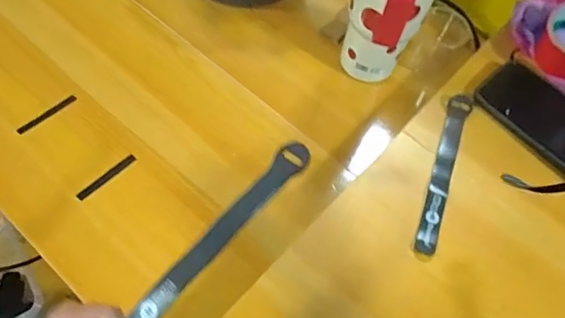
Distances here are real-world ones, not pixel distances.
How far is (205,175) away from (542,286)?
14.44 inches

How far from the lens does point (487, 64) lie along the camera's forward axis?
614 mm

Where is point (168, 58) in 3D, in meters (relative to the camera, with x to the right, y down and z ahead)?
(-0.143, -0.126, 0.619)

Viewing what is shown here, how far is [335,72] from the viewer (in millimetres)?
669

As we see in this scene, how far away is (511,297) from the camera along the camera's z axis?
46.8 centimetres

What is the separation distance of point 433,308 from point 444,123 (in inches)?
8.39

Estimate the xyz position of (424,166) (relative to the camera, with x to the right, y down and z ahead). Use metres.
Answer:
(0.149, 0.008, 0.532)

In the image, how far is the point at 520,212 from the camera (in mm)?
499

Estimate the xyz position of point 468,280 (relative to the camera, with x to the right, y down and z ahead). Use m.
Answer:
(0.173, 0.114, 0.468)

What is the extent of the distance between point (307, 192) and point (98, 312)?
0.270 meters

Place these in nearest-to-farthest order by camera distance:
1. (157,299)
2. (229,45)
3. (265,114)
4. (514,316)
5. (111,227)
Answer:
(157,299)
(514,316)
(111,227)
(265,114)
(229,45)

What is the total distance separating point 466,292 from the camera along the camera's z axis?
1.523ft

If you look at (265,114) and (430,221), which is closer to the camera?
(430,221)

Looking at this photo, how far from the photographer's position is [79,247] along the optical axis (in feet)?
1.751

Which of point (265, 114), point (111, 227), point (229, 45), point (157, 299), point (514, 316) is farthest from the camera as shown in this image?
point (229, 45)

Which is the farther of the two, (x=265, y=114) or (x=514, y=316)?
(x=265, y=114)

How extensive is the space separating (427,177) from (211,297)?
0.254 m

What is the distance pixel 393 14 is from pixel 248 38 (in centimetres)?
25.0

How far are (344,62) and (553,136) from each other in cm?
40.6

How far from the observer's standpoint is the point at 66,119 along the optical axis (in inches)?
22.75

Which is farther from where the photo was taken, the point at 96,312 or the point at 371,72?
the point at 371,72

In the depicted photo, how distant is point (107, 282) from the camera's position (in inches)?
21.46

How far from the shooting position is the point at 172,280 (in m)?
0.328
